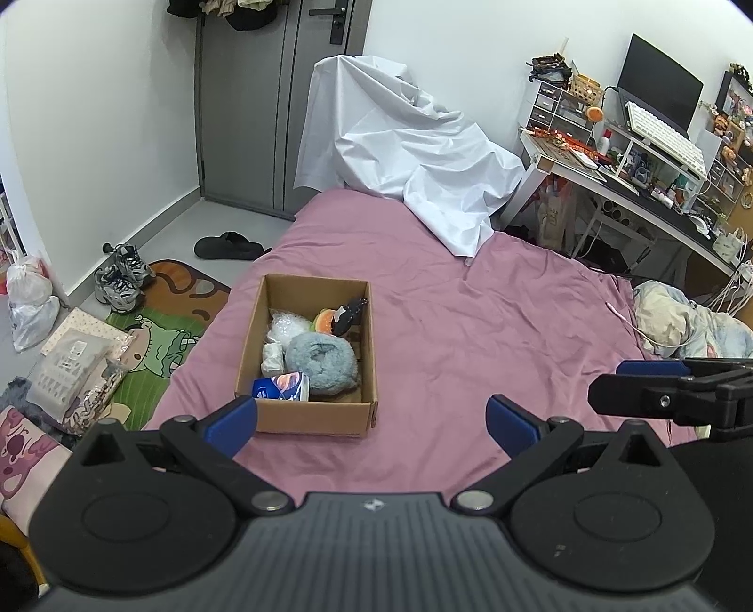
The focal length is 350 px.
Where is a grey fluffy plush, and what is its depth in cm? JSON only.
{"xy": [325, 358], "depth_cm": 44.2}
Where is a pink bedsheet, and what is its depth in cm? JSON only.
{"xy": [521, 324], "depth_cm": 61.0}
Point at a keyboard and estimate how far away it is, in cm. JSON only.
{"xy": [644, 124], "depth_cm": 70.6}
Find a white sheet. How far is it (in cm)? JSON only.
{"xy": [377, 134], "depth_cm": 88.1}
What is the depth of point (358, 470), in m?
0.407
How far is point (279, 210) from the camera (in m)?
1.594
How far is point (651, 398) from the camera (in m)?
0.111
